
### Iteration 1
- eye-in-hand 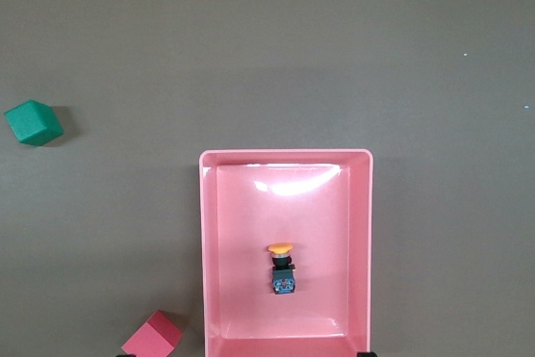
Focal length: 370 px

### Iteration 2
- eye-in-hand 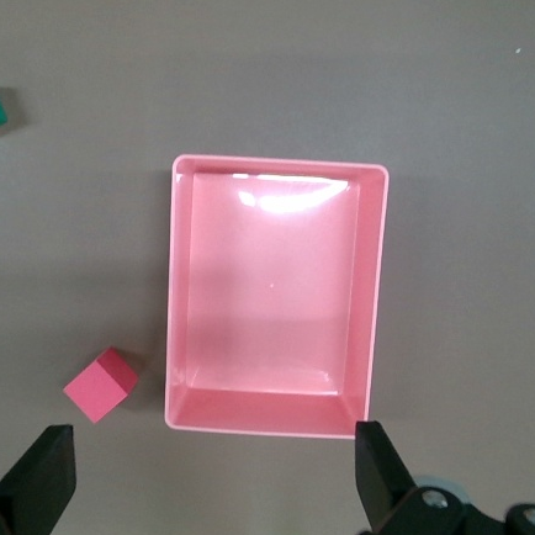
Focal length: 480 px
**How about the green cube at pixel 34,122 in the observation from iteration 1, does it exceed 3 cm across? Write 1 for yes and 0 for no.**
1

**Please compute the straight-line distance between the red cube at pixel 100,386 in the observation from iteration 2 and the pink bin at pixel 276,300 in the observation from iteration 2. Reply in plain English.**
25.2 cm

